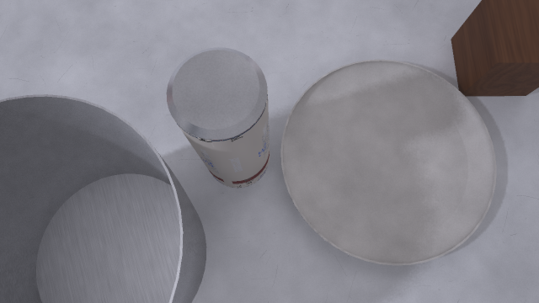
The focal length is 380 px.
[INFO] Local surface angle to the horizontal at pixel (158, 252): 0°
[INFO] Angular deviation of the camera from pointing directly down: 17°
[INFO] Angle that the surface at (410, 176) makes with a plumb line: 90°
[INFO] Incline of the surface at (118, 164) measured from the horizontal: 84°
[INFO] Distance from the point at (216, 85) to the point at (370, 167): 7 inches
